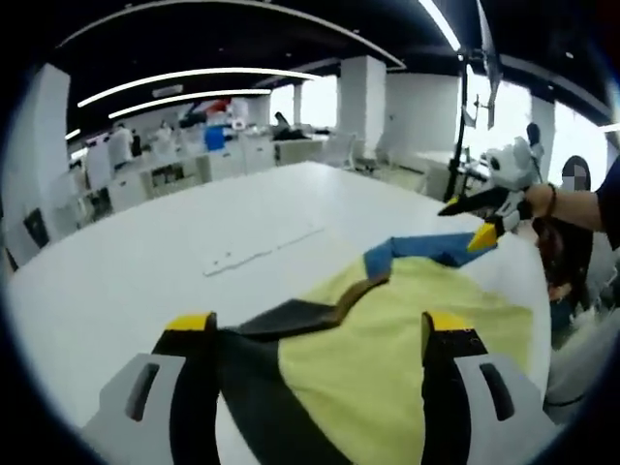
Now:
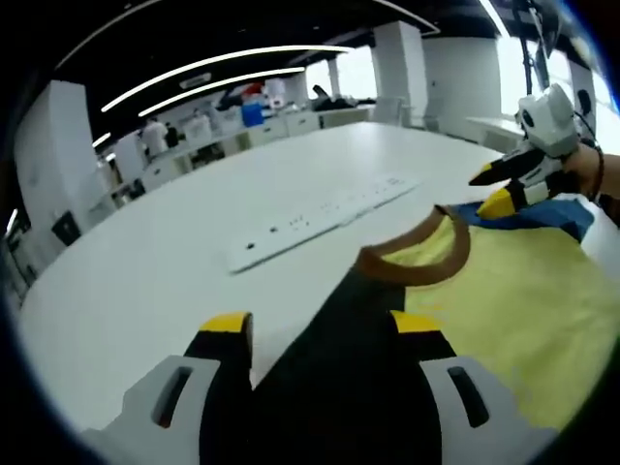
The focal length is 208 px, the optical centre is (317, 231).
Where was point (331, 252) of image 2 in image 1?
[259, 268]
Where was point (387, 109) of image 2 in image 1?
[341, 143]
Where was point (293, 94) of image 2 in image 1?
[255, 116]
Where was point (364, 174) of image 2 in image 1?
[290, 218]
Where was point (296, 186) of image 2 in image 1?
[244, 223]
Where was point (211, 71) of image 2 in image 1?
[184, 83]
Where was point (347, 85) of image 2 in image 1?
[307, 113]
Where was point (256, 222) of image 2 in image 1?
[216, 245]
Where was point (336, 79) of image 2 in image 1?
[299, 105]
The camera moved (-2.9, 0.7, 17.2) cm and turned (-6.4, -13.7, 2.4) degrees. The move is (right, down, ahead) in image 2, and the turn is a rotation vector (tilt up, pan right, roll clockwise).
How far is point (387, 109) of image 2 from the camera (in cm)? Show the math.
In image 1: (341, 143)
Lens distortion: too large to triangulate
Estimated depth ≈ 196.6 cm
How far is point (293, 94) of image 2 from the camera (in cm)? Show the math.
In image 1: (255, 116)
Lens distortion: too large to triangulate
Estimated depth ≈ 508.7 cm
